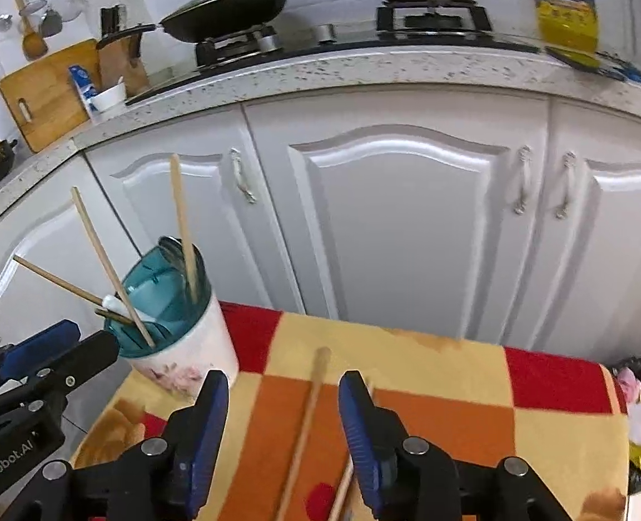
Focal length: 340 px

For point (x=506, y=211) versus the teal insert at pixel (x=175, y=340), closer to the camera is the teal insert at pixel (x=175, y=340).
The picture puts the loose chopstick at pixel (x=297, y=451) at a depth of 0.276 m.
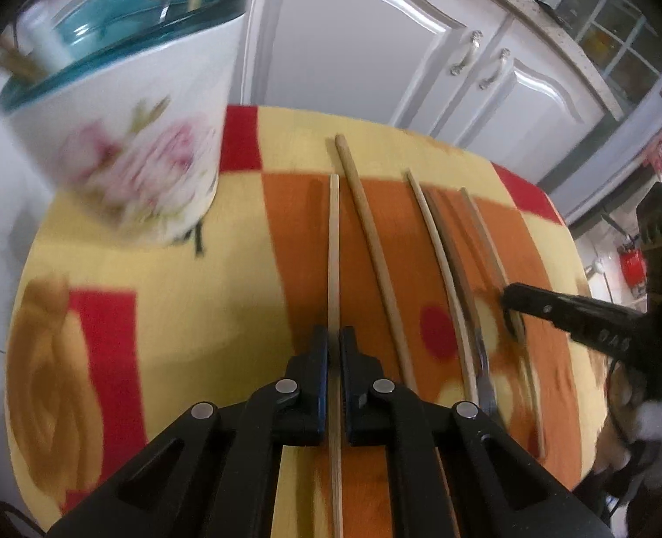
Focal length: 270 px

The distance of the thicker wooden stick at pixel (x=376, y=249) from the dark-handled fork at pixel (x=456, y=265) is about 0.063 m.
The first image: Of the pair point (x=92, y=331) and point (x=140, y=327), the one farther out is point (x=92, y=331).
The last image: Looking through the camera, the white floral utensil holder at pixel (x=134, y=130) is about 0.061 m away.
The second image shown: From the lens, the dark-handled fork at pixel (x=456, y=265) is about 0.176 m away.
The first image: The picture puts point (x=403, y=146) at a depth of 0.458 m.
